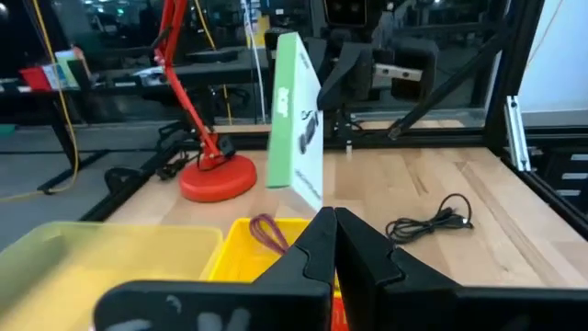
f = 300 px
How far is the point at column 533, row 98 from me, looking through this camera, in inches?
Approx. 107.8 in.
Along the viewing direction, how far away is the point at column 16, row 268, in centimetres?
Approx. 35.1 cm.
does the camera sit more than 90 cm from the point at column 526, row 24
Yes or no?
No.
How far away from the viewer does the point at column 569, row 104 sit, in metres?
Approx. 2.734 m.
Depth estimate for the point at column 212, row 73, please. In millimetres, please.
Approx. 1005 mm.
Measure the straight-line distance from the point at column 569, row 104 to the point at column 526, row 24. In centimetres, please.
Approx. 307.9 cm.
